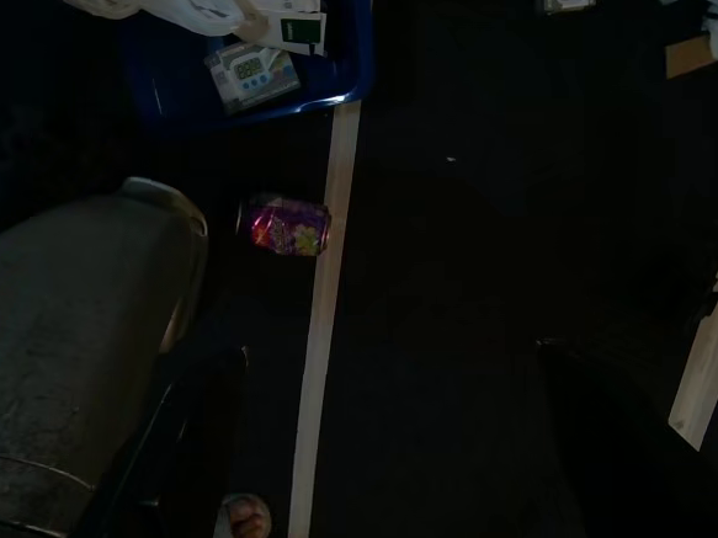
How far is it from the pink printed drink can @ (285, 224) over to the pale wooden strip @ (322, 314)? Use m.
0.125
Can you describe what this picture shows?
A dimly lit view looking down at a dark floor with pale strips across it, a colourful can lying on its side, a blue bin holding packaged items, and part of someone's foot near the bottom edge.
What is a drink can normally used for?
Holding a beverage.
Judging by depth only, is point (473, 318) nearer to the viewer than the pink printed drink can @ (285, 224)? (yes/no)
No.
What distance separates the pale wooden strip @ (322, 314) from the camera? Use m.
0.566
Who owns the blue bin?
Can't tell from the photo.
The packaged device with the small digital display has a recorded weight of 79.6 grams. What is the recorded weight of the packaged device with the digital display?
79.6 grams
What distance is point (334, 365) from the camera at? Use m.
0.588
